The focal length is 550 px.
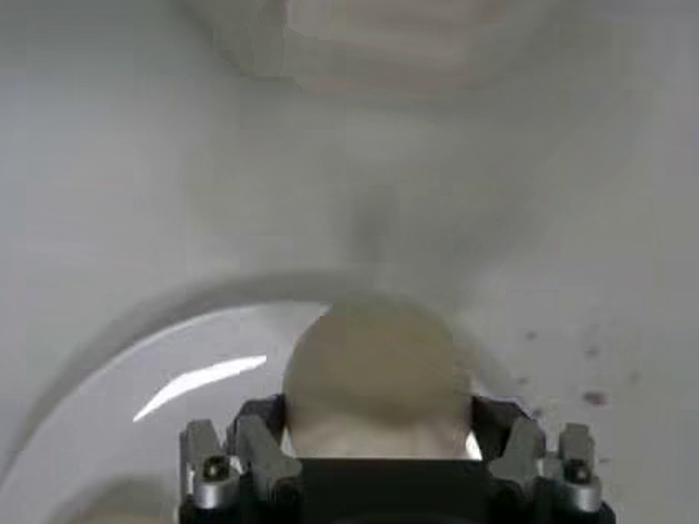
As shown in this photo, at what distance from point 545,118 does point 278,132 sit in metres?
0.202

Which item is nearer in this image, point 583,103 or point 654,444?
point 654,444

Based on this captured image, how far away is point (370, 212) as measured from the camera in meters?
0.381

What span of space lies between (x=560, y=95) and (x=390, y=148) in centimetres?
14.5

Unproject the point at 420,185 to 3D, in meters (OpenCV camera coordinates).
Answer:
(0.051, -0.054, 0.391)

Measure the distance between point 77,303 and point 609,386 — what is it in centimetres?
36.3

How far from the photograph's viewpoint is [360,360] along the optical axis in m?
0.231

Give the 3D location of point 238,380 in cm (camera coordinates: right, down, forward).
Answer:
(-6.8, 7.3, 33.5)

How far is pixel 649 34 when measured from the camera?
17.64 inches

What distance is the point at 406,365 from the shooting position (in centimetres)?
23.0

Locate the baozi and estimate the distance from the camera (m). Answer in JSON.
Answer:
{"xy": [375, 375], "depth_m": 0.228}

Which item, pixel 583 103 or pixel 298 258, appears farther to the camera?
pixel 583 103

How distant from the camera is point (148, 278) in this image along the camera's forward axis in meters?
0.349

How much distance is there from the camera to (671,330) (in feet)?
1.307

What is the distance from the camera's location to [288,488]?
14.7 cm

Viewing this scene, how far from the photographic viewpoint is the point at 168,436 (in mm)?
325

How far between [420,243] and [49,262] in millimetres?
242
